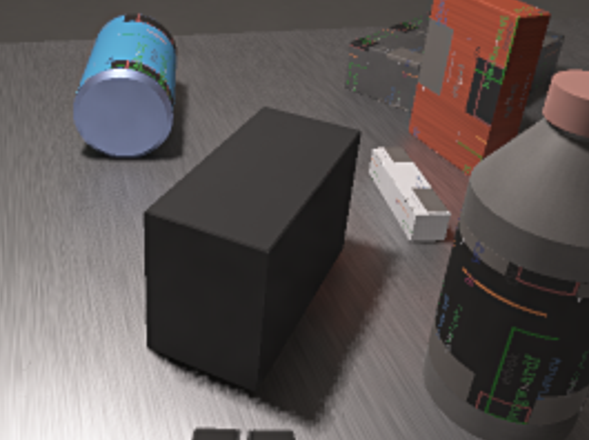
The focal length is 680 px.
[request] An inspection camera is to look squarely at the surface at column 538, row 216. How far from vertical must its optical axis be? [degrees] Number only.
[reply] 54
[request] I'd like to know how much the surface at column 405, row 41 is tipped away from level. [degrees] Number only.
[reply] 0
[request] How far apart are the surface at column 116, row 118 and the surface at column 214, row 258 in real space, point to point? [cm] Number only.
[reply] 20
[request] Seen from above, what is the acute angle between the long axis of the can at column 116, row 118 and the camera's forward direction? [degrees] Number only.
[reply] 11
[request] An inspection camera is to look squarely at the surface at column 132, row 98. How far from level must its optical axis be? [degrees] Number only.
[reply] 0
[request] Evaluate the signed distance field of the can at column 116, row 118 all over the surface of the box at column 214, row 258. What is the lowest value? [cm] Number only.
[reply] 9
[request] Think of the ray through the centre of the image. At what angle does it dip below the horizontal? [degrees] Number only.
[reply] 34
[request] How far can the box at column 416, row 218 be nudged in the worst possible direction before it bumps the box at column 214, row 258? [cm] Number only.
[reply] 4
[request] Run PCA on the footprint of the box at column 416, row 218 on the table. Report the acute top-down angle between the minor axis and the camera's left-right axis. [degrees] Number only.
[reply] 16
